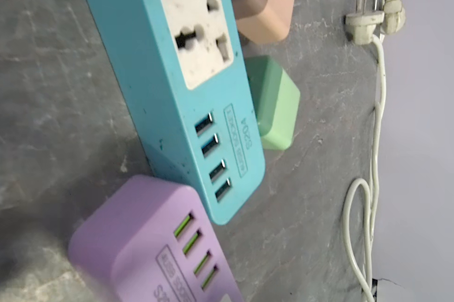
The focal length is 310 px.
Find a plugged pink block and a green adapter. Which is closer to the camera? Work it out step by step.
Plugged pink block: at (146, 279), depth ≈ 11.4 cm
Green adapter: at (274, 91), depth ≈ 17.5 cm
Compare the depths: 11.4 < 17.5
Closer: plugged pink block
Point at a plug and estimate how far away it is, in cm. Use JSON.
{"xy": [395, 13], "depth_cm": 39.0}
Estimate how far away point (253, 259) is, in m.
0.226
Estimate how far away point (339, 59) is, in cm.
31.5
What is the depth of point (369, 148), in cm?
41.9
